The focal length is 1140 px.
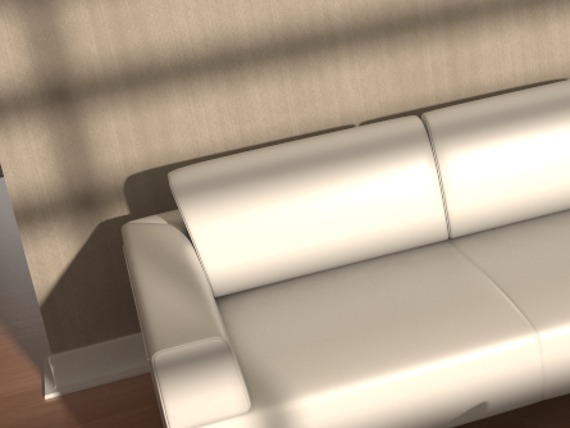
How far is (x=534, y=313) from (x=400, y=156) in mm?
646

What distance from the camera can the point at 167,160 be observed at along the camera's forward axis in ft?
11.5

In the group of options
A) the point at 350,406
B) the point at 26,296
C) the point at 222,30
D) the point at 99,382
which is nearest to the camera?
the point at 350,406

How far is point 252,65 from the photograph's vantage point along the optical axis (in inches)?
136

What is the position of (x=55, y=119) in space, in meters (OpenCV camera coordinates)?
(-0.67, -0.28, 3.38)

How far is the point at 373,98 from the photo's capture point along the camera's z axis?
3562 mm

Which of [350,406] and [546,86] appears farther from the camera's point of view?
[546,86]

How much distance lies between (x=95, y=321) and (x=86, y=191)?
1.39 ft

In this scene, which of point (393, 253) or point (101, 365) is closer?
point (393, 253)

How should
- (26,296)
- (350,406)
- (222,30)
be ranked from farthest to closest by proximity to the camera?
(26,296), (222,30), (350,406)

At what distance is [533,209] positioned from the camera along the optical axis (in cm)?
323

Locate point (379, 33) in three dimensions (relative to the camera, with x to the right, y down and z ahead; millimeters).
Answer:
(294, -558, 3499)

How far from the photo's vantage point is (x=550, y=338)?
2.67m

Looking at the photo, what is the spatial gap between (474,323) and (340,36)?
1.14 m

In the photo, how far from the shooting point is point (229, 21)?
3.39 metres

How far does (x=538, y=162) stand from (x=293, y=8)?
0.87m

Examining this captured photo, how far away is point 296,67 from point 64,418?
1.26 meters

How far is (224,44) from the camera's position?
134 inches

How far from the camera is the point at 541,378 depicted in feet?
8.84

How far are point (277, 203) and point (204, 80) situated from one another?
1.80ft

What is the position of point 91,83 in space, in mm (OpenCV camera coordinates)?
(-564, -382, 3370)

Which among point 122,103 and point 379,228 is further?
point 122,103

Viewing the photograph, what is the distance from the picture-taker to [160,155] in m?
3.48
